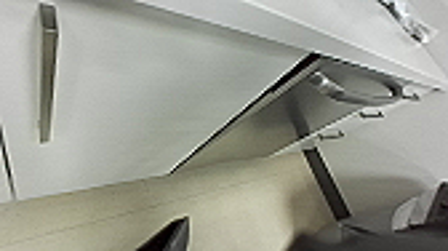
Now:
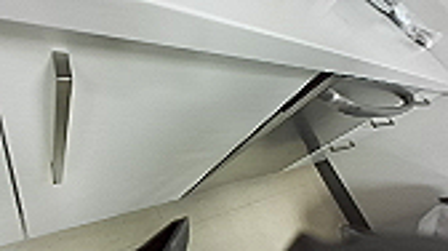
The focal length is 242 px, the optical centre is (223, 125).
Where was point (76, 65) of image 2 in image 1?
[63, 19]
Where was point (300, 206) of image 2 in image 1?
[285, 191]
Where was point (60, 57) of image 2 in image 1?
[46, 9]
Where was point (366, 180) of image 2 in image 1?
[352, 170]
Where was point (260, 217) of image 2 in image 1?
[245, 198]
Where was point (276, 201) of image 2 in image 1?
[262, 184]
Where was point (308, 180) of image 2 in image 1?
[295, 166]
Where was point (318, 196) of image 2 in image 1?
[304, 182]
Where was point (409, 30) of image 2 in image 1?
[406, 24]
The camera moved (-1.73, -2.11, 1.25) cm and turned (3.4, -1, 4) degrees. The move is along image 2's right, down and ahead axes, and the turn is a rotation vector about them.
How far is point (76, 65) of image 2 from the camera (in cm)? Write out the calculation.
Match in image 1: (63, 19)
Lens distortion: small
Without the rotation = (63, 19) rotated by (-3.4, 1, -4) degrees = (66, 48)
Parallax in y = 48 - 65 = -17 px
Pixels from centre = 48 - 125 = -77 px
Depth = (focal length * move down - pixels from centre * move ahead) / parallax = (242 * (-2.11) - (-77) * 1.25) / (-17) = (-510.62 - (-96.25)) / (-17) = -414.37 / (-17) = 24.4 cm
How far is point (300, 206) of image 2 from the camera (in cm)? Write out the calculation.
Match in image 1: (285, 191)
Lens distortion: small
Without the rotation = (285, 191) rotated by (-3.4, 1, -4) degrees = (296, 202)
Parallax in x = 296 - 300 = -4 px, too small to triangulate
Depth ~ 141.9 cm
